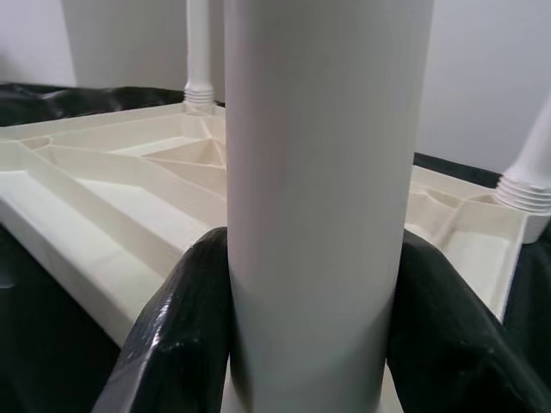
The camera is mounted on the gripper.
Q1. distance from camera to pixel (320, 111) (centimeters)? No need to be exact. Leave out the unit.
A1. 6

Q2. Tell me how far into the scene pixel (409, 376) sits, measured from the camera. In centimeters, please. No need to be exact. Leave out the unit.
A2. 6

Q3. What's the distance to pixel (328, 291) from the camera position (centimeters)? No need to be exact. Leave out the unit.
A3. 6

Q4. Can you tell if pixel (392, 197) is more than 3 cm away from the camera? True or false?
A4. True

